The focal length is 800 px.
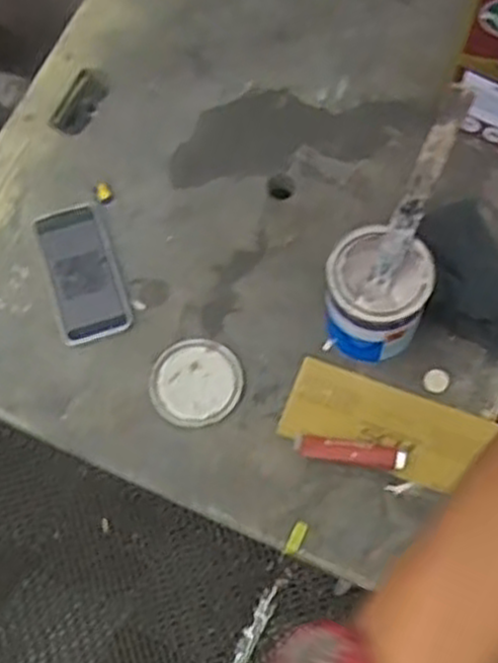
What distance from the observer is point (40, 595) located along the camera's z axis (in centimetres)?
144.3

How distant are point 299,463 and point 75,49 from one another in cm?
60.2

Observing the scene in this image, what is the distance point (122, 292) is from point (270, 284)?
17.1cm

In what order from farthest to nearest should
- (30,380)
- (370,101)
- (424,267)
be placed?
(370,101)
(30,380)
(424,267)

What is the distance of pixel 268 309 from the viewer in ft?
3.034

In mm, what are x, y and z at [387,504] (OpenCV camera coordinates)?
(148, 186, 833)

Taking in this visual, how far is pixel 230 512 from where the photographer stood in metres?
0.839

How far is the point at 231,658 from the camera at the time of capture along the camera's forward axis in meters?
1.376

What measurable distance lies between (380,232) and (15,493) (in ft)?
3.172

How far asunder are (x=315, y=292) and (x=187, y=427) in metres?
0.224

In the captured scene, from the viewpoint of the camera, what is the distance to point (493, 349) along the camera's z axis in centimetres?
87.4

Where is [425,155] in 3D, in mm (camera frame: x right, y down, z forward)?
(166, -163, 758)

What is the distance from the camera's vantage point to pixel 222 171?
39.40 inches

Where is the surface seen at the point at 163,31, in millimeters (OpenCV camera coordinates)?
(-106, -372, 1055)

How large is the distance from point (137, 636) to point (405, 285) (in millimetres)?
901

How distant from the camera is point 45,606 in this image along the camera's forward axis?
4.711ft

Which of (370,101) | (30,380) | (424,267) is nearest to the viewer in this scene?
(424,267)

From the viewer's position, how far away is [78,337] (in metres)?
0.915

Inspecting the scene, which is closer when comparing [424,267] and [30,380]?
[424,267]

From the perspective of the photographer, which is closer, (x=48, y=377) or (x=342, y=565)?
(x=342, y=565)

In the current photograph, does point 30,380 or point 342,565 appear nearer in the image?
point 342,565

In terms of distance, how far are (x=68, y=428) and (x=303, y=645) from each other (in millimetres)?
549

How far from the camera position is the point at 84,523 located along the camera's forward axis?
1475mm
